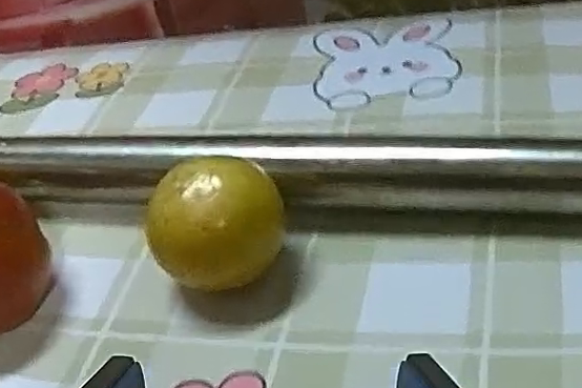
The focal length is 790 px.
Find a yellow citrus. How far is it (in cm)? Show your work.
Pixel: (213, 213)
Edge pixels: (145, 223), (284, 223)
Size in the image = 284 - 145 = 139 px
Physical size: about 4.8 cm
Distance from the camera = focal length * physical size / size in the image = 790 * 4.8 / 139 = 27.3 cm
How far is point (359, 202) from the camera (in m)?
0.295
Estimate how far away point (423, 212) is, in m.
0.299
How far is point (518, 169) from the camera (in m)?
0.273
